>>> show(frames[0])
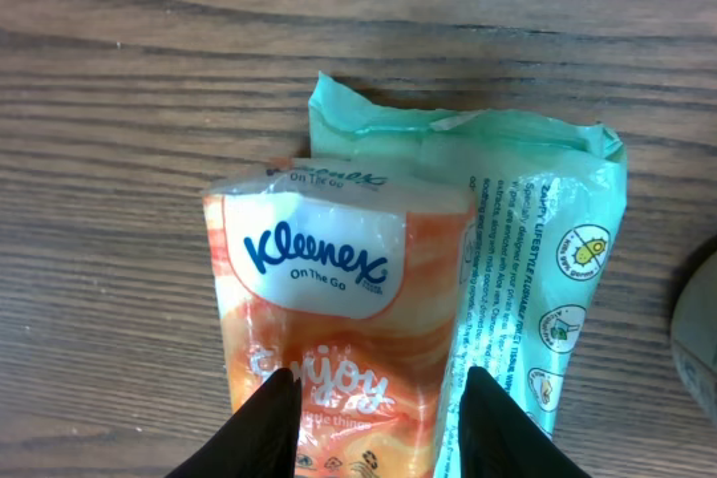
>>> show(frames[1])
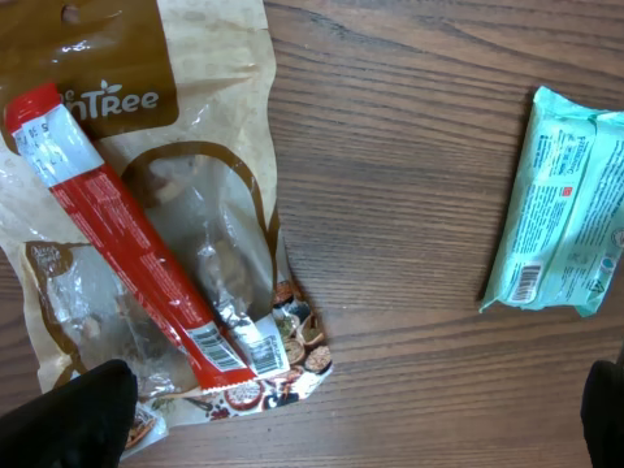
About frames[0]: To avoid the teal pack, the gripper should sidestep left.
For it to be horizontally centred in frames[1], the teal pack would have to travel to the left.
